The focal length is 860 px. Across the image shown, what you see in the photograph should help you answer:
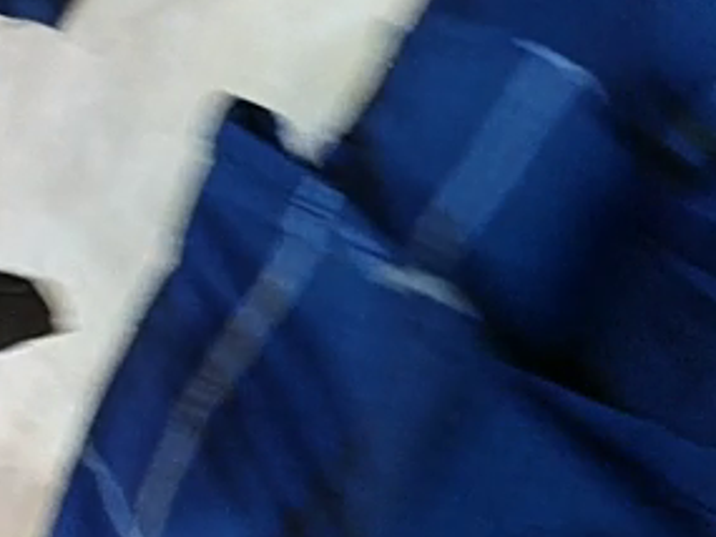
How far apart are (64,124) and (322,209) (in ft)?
0.73

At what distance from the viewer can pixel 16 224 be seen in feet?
1.18

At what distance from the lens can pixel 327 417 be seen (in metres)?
0.15

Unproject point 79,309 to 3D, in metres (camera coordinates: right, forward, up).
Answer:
(-0.103, 0.305, -0.016)

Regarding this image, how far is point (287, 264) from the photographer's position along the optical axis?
0.16 meters

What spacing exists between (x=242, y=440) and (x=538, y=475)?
2.73 inches

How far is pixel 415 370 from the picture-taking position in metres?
0.14

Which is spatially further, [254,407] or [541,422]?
[254,407]

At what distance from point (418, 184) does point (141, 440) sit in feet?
0.33

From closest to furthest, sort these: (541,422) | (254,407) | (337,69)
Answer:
(541,422)
(254,407)
(337,69)

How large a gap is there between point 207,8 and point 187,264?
0.12m

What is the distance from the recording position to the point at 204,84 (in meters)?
0.27

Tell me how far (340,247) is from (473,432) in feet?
0.14

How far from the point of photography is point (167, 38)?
0.961 ft

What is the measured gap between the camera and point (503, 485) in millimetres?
121

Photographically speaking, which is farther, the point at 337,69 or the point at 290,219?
the point at 337,69

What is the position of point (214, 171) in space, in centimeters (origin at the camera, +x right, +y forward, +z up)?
(-3.2, 18.7, 2.1)

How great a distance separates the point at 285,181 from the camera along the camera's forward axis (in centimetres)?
16.9

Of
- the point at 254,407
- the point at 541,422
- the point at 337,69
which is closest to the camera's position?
the point at 541,422

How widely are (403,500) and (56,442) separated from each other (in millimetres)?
212

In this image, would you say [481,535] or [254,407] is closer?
[481,535]

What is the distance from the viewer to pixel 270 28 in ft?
0.82

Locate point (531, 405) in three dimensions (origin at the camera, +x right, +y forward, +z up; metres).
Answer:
(0.025, 0.122, -0.020)
